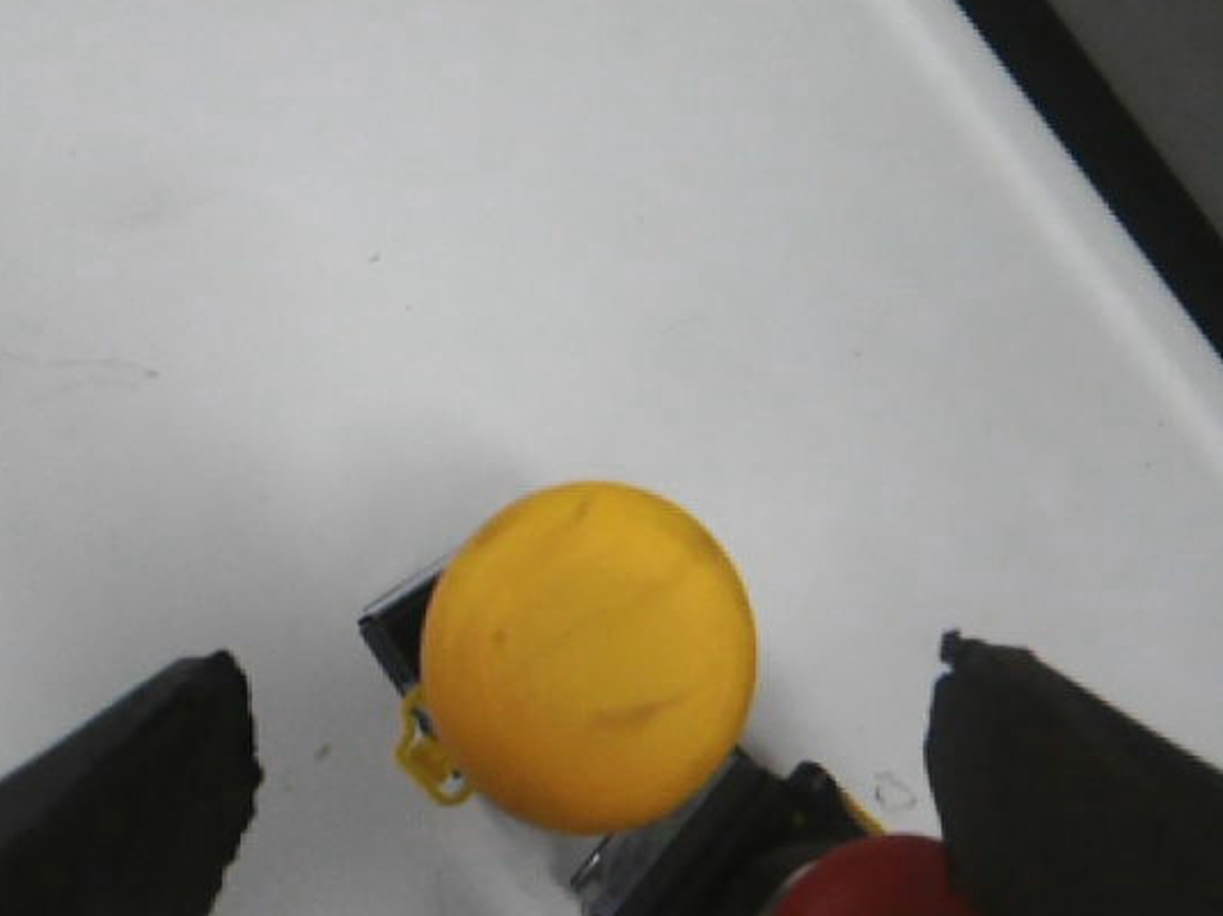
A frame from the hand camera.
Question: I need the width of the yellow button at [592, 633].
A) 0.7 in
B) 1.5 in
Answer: B) 1.5 in

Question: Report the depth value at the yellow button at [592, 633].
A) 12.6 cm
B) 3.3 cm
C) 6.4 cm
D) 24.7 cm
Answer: A) 12.6 cm

